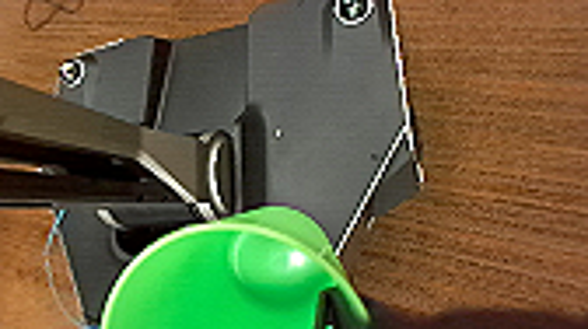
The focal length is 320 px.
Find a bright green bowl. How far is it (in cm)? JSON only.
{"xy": [229, 285], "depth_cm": 17.9}
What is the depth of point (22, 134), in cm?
20.3
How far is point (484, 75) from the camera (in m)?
0.661
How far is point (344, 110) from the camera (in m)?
0.436
